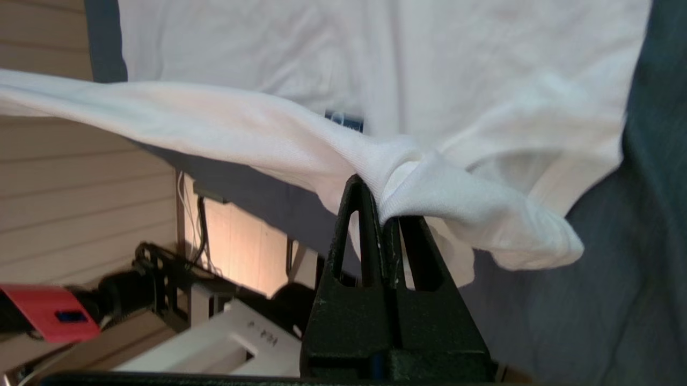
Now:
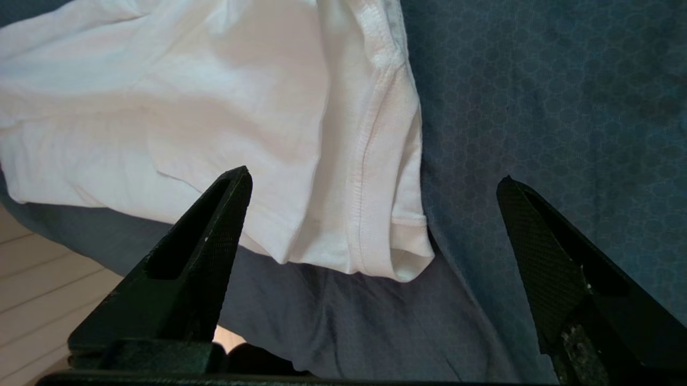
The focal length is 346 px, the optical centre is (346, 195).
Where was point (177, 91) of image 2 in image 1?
out of view
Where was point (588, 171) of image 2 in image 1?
out of view
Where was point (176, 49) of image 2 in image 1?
out of view
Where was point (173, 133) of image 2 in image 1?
[330, 27]
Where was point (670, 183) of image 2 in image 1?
out of view
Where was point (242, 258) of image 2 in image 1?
hidden
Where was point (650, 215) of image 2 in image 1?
out of view
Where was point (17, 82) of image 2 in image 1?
out of view
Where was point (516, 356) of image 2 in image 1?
[668, 288]
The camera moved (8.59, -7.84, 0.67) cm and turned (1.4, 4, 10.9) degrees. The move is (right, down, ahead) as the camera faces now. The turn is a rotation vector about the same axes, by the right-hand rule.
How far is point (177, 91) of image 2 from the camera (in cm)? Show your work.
Same point in image 1: out of view, so can't triangulate
Depth ~ 25.0 cm
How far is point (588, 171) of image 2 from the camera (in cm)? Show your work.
Same point in image 1: out of view, so can't triangulate
Depth ~ 17.6 cm
